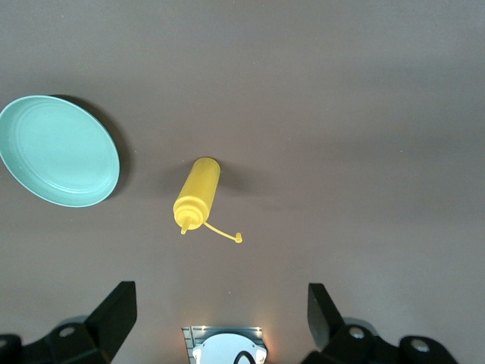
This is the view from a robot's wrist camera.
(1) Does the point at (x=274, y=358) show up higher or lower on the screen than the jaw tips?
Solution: lower
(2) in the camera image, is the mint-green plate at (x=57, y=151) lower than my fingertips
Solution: no
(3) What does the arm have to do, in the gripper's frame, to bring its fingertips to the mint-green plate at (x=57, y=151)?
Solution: left by 288 mm, up by 75 mm and forward by 320 mm
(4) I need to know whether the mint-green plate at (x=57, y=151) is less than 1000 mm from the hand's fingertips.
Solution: yes
